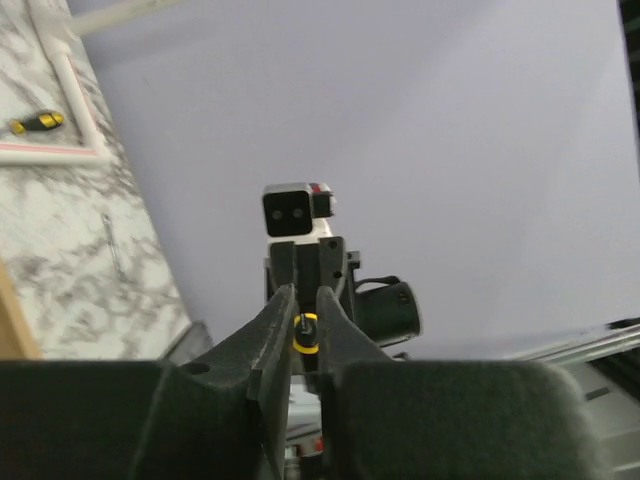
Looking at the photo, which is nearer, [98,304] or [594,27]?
[98,304]

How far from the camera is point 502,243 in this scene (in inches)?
31.98

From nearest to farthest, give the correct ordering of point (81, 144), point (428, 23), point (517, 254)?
point (81, 144), point (428, 23), point (517, 254)

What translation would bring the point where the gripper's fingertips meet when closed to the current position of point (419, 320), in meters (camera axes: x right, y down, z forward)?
(0.098, 0.053, 0.223)

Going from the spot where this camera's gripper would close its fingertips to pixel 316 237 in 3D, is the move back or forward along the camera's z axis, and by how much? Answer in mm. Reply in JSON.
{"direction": "forward", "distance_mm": 194}

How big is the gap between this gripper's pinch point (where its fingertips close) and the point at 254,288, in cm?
69.7

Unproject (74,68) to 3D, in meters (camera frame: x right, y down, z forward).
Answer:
(-0.388, -0.275, 0.604)

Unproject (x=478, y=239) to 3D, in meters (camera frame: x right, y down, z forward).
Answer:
(0.322, -0.011, 0.811)

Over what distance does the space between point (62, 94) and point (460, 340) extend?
87.0 cm

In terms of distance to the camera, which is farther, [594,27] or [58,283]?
[594,27]

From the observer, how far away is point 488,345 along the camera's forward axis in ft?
2.83

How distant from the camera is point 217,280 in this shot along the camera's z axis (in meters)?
0.82

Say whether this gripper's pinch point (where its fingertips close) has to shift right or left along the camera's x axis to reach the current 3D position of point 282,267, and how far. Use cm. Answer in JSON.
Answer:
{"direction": "left", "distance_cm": 2.4}

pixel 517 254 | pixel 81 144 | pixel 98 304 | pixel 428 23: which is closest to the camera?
pixel 98 304

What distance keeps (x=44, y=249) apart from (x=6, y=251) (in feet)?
0.17

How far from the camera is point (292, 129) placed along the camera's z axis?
761mm

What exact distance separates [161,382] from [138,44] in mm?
858

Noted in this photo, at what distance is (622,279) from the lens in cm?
82.6

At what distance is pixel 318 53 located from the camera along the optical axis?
73.5 centimetres

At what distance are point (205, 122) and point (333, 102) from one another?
250 millimetres

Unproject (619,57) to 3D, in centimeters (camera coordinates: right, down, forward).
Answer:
(56.6, -35.8, 74.1)

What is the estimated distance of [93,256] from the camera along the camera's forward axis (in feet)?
1.81

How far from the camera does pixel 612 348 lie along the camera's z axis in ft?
2.71

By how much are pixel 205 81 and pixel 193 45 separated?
67mm

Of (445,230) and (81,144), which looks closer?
(81,144)

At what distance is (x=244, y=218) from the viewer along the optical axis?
792 mm

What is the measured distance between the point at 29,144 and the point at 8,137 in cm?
2.6
